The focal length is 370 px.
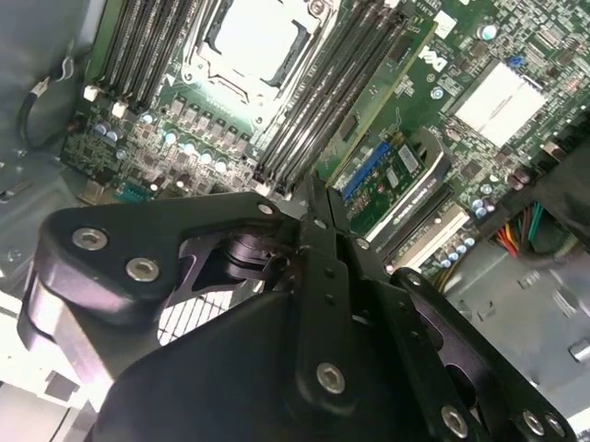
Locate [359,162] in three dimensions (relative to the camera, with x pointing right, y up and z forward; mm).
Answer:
(49, 42, 277)

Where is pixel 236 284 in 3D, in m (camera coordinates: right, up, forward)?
(-0.017, -0.020, 0.111)

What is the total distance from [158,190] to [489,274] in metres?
0.27

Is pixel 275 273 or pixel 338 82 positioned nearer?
pixel 275 273

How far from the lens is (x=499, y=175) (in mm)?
277

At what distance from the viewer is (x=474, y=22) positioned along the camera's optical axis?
224 millimetres

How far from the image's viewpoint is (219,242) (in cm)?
11.0

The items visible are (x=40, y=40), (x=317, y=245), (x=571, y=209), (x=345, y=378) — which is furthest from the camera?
(x=571, y=209)

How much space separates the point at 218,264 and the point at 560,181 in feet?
0.77

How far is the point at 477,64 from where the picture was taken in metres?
0.24

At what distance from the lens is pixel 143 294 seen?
0.07 m

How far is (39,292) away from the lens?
0.237ft

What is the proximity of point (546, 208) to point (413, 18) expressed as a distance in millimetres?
150

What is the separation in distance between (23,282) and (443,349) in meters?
0.21

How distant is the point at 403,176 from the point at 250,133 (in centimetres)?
11.5

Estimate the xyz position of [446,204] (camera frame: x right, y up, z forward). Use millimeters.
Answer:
(123, 11, 292)

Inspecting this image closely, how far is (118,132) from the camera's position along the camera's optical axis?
0.889 feet

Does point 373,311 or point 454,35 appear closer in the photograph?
point 373,311

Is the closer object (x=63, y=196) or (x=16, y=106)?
(x=16, y=106)

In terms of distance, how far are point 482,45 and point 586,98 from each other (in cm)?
8.6

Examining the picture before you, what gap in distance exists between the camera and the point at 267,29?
22.6cm

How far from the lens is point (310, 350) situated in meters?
0.07

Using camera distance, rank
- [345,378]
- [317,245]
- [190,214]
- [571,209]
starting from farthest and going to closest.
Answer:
[571,209]
[317,245]
[190,214]
[345,378]
